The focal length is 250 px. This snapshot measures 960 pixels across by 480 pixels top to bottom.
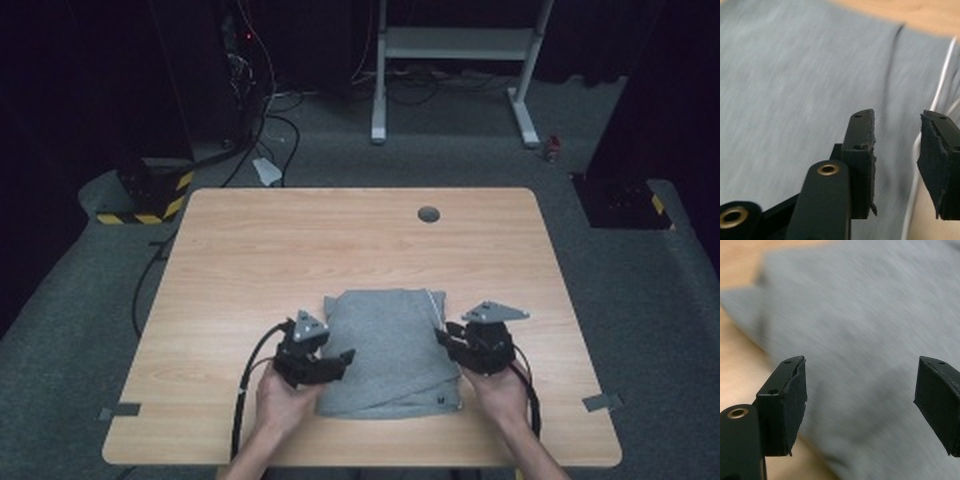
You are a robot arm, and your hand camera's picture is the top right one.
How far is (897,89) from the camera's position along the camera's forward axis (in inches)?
5.70

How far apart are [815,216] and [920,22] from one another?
0.221 m

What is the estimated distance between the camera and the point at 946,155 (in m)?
0.072

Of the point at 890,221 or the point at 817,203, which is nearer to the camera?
the point at 817,203

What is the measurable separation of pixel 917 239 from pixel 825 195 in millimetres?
94

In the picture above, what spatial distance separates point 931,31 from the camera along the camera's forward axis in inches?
8.68

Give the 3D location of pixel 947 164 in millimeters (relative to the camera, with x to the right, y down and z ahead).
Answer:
(33, 13, 72)

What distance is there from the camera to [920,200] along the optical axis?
13.8cm

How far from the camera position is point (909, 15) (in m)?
0.237

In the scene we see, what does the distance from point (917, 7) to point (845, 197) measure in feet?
0.772

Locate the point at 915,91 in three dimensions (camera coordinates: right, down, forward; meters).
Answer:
(0.043, -0.016, 0.139)

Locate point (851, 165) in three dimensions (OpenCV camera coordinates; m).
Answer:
(0.004, 0.014, 0.078)

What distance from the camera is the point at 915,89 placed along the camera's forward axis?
0.459 ft

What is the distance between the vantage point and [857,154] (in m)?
0.076

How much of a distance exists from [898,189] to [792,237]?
0.088 metres

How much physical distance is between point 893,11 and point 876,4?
22 mm

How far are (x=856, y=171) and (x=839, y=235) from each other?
2.9cm

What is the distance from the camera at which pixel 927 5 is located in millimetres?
241

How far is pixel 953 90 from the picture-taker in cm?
13.6
